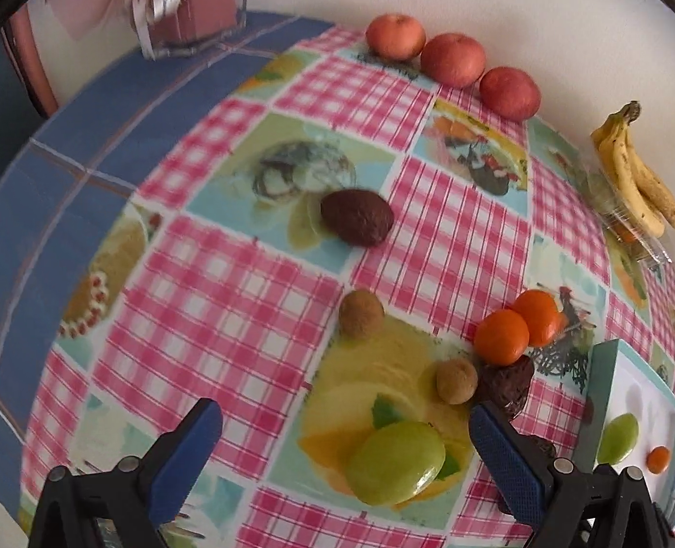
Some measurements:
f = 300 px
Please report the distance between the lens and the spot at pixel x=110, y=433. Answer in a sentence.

Its depth is about 119 millimetres.

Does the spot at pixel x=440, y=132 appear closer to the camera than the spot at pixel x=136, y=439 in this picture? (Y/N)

N.

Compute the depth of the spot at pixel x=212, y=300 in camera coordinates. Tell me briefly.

Roughly 160 millimetres.

